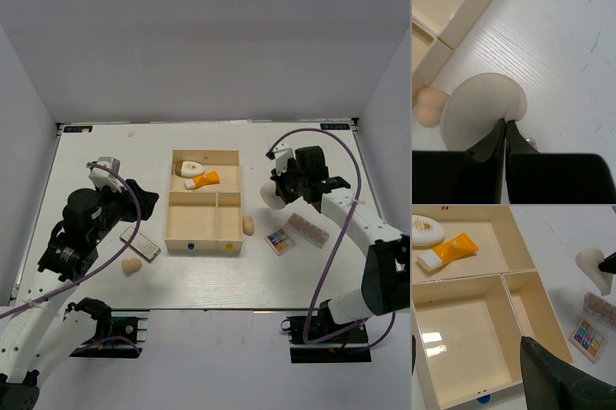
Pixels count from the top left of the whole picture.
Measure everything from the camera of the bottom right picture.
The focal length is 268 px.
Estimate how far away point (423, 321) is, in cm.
41.7
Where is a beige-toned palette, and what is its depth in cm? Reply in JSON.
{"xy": [610, 313], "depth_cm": 57.6}
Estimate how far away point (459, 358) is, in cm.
41.6
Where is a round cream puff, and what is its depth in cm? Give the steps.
Pixel: (593, 265)
Edges: (582, 250), (611, 284)
Span in the image = √((611 - 582)² + (284 - 250)²) = 45 px
True span ≈ 7.6 cm
Distance = focal length · true span / span in the image = 268 · 7.6 / 45 = 45.3 cm
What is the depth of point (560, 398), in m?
0.08
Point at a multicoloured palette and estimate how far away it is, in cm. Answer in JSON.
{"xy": [587, 339], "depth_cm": 52.8}
